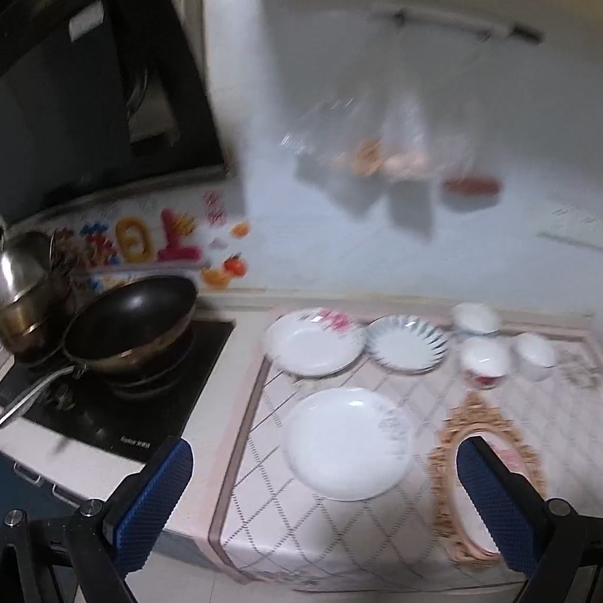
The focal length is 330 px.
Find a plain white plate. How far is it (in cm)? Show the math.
Position in the image: (349, 443)
Edges: (282, 444), (413, 444)
Size in the image = 413 - 282 = 131 px
Physical size ≈ 20.9 cm
Distance from the camera = focal length · physical size / size in the image = 330 · 20.9 / 131 = 52.6 cm
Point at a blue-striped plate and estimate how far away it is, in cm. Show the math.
Position in the image: (408, 343)
Edges: (366, 344), (448, 344)
Size in the image = 448 - 366 = 82 px
Physical size ≈ 17.7 cm
Distance from the camera = focal length · physical size / size in the image = 330 · 17.7 / 82 = 71.2 cm
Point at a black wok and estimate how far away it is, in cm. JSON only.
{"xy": [130, 324], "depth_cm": 64.2}
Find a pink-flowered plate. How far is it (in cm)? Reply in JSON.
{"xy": [315, 341], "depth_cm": 69.5}
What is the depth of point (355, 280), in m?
0.730
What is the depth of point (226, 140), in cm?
53.2
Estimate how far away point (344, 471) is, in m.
0.460
